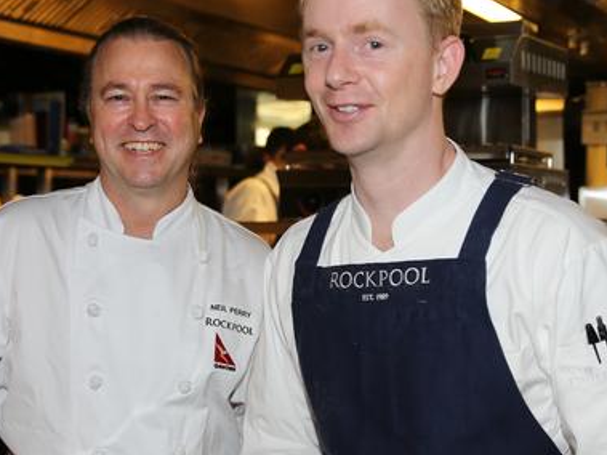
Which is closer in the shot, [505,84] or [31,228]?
[31,228]

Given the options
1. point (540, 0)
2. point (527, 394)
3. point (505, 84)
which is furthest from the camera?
point (540, 0)

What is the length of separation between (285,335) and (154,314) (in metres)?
0.37

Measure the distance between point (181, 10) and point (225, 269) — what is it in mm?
2936

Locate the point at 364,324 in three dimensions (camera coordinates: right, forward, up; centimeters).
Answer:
(9, 155, -15)

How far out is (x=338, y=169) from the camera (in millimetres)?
3161

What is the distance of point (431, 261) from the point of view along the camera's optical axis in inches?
59.3

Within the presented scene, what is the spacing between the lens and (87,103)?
206 cm

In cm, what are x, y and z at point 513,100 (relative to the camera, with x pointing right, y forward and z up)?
(68, 330, 41)

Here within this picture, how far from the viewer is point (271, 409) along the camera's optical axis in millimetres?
1716

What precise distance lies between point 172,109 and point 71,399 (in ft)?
1.91

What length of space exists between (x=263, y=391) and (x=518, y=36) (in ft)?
5.68

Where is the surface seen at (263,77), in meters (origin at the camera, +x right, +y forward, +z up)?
(-0.25, 6.32, 0.94)

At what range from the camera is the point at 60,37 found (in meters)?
4.86

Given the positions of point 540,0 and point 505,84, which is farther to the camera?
point 540,0

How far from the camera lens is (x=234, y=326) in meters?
2.00

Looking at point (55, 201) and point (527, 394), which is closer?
point (527, 394)

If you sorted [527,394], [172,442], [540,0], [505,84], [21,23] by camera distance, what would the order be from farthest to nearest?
[21,23], [540,0], [505,84], [172,442], [527,394]

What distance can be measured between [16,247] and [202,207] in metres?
0.41

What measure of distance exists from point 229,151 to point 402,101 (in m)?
5.47

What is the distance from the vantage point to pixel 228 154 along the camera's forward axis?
267 inches

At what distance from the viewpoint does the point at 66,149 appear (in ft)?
18.3

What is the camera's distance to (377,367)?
5.04 ft
